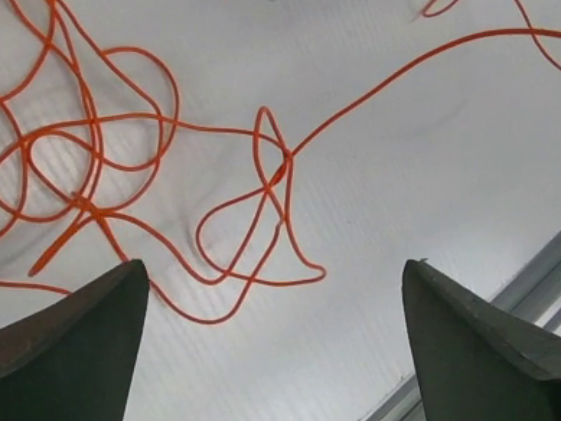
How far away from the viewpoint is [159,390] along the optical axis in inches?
10.15

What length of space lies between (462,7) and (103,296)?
0.309 metres

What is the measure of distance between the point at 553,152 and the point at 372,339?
0.197 meters

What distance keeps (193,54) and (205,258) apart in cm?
9.5

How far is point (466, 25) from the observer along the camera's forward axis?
13.74 inches

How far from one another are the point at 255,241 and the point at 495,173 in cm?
18.0

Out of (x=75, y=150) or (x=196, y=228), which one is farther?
(x=196, y=228)

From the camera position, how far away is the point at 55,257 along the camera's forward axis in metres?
0.233

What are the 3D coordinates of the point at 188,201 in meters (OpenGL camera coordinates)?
(-0.043, 0.004, -0.261)

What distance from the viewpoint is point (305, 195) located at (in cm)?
29.4

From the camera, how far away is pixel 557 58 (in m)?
0.395

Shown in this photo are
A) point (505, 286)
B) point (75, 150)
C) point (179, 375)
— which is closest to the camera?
point (75, 150)

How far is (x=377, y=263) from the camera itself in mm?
320

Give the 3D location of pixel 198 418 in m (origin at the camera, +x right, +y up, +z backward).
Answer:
(-0.039, -0.099, -0.268)

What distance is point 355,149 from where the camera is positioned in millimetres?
309

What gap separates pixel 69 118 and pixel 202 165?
0.203 feet

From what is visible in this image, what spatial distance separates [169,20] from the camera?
0.254 metres

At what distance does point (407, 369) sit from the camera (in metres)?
0.336

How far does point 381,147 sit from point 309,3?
0.286 feet

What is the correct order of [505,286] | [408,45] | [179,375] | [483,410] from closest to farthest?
[483,410], [179,375], [408,45], [505,286]

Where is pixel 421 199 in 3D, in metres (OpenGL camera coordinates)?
(0.084, 0.006, -0.335)

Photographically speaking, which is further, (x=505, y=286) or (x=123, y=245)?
(x=505, y=286)

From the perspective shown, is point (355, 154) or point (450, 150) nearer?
point (355, 154)
